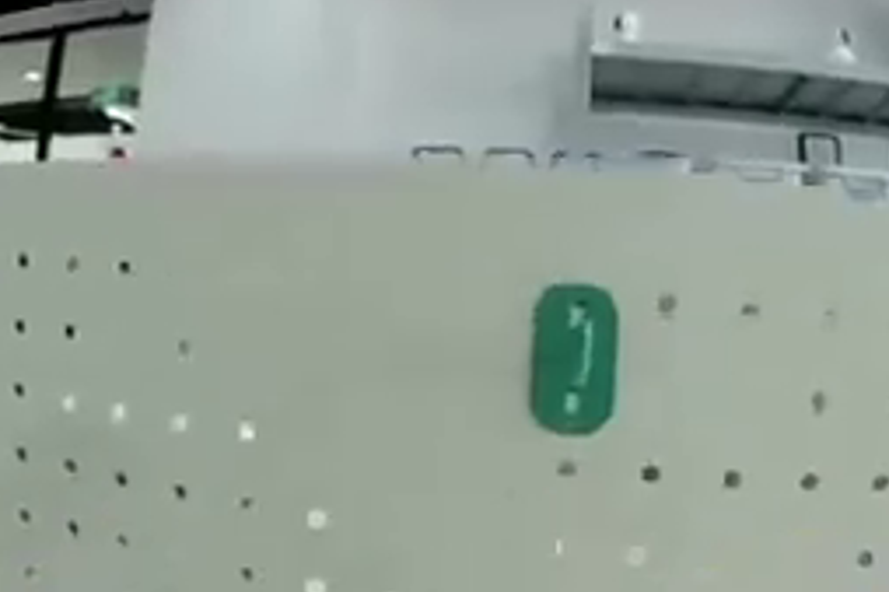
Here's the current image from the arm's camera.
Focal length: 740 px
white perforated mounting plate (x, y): x=253, y=586
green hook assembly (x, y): x=575, y=355
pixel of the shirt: not in frame
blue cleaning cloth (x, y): no blue cleaning cloth in this image
